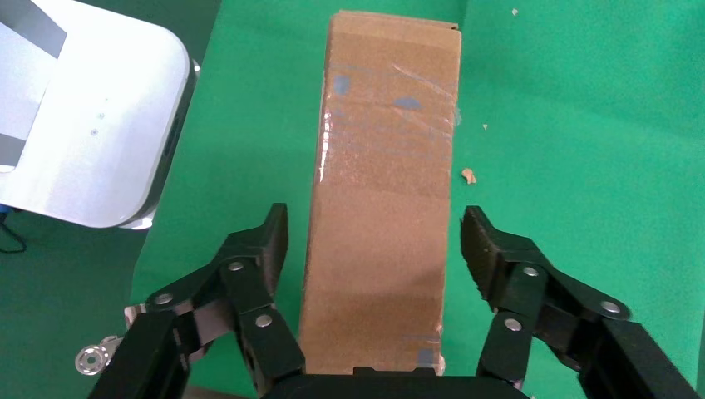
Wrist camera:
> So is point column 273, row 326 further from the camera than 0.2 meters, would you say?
No.
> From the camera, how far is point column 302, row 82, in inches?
Around 14.7 inches.
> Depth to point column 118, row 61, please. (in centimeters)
Somewhere near 36.8 centimeters.
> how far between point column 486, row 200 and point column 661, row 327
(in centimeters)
Looks like 21.4 centimeters.
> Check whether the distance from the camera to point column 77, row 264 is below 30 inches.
Yes.
